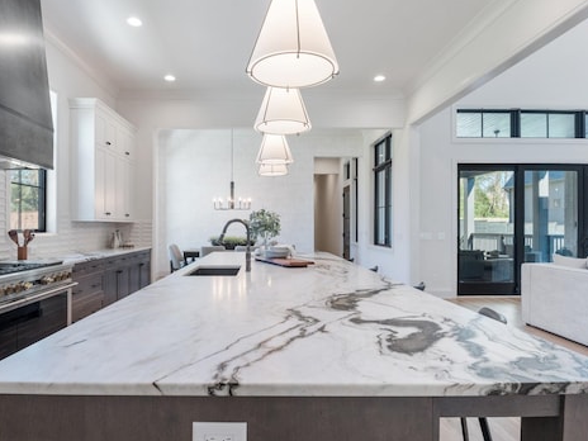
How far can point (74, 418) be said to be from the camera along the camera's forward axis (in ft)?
2.42

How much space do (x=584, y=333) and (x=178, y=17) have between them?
5.10m

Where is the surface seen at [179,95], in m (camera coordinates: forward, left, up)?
(5.81, 1.77, 1.92)

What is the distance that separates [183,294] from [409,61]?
4522mm

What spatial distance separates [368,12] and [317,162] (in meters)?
7.85

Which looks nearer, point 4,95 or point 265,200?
point 4,95

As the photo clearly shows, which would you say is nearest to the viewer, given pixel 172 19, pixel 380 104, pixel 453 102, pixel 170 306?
pixel 170 306

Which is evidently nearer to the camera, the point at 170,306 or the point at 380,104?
the point at 170,306

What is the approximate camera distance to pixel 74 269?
11.2 ft

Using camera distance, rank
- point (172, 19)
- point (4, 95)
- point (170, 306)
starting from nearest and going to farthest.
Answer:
point (170, 306) → point (4, 95) → point (172, 19)

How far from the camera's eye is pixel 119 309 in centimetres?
133

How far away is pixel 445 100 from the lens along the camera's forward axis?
4.87 m

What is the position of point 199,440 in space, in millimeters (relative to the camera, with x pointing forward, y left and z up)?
(763, 193, -448)

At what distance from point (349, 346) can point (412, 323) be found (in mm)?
338

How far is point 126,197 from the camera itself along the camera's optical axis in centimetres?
532

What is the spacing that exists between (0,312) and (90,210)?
7.14 ft

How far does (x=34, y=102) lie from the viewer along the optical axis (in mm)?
2945

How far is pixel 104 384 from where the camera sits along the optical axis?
721mm

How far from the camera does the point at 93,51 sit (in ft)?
14.3

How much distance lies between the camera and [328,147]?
9.72m

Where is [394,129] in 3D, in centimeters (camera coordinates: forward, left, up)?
(643, -160, 146)

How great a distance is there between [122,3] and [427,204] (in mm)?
5358
